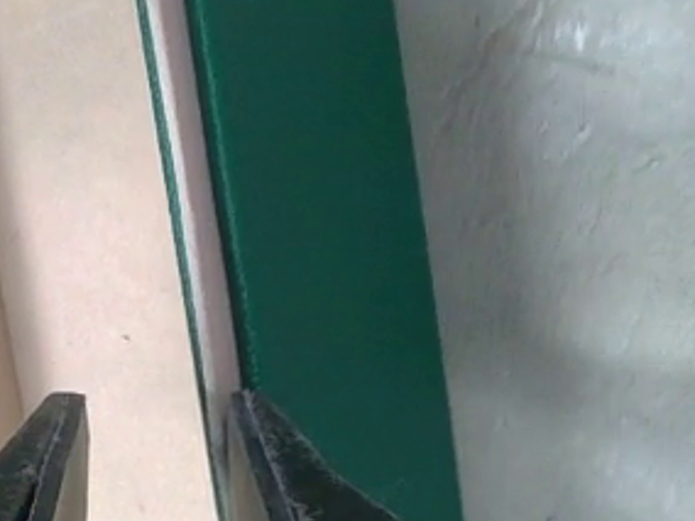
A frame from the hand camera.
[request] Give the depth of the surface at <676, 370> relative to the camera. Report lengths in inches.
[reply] 7.1 in from the camera.
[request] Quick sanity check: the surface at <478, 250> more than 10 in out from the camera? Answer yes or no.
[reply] no
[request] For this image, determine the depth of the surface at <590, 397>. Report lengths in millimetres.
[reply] The camera is 189 mm from the surface at <590, 397>.
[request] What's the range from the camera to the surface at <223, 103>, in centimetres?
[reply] Looks like 14.8 cm.
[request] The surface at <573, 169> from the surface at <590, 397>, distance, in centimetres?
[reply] Straight line: 3.9 cm.
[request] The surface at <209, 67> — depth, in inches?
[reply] The depth is 5.8 in.
